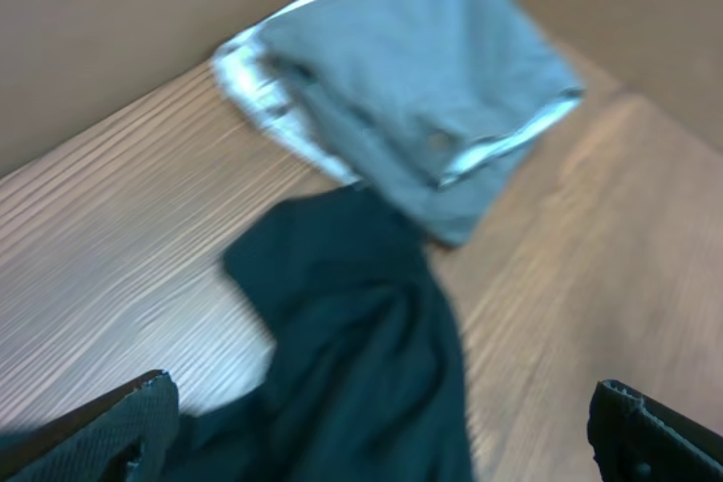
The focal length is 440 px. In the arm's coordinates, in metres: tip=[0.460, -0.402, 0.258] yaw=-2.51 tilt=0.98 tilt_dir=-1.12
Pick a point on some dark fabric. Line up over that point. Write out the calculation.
Dark fabric: pixel (352, 414)
Spot straight below the gripper: (292, 450)
Offset right in the image ~ 0.041 m
Offset up in the image ~ 0.026 m
Image right, in the arm's axes = (cos(yaw), sin(yaw)) = (cos(-2.51), sin(-2.51)) = (-0.807, -0.590)
Image up, in the arm's axes = (-sin(yaw), cos(yaw)) = (0.590, -0.807)
Move = offset right * image right + offset up * image up = 0.041 * (-0.807, -0.590) + 0.026 * (0.590, -0.807) = (-0.018, -0.045) m
New position = tip + move = (0.460, -0.402) + (-0.018, -0.045) = (0.442, -0.447) m
Length of the move = sqrt((-0.018)**2 + (-0.045)**2) = 0.048 m
Lined up before moving (within 0.02 m)? 0.048 >= 0.02, so no
